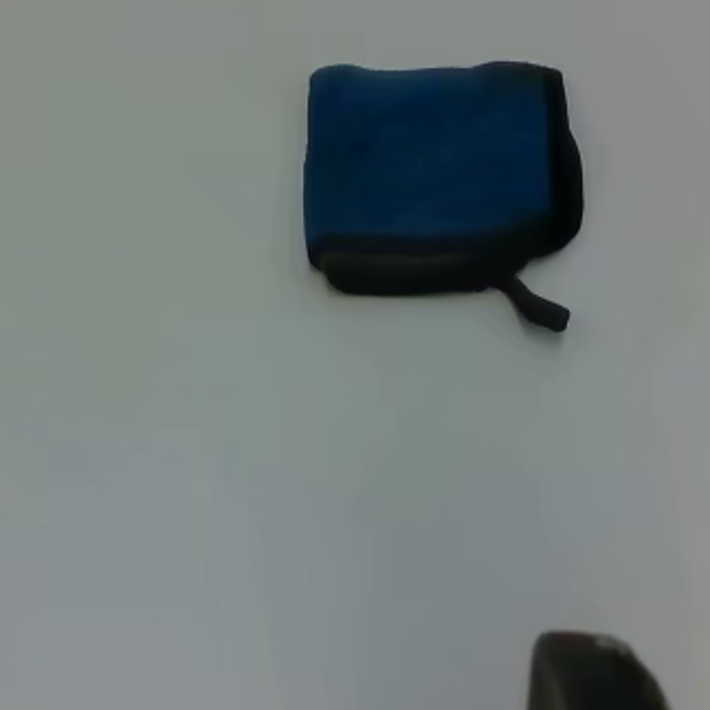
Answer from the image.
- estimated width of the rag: 12 centimetres
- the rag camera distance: 58 centimetres
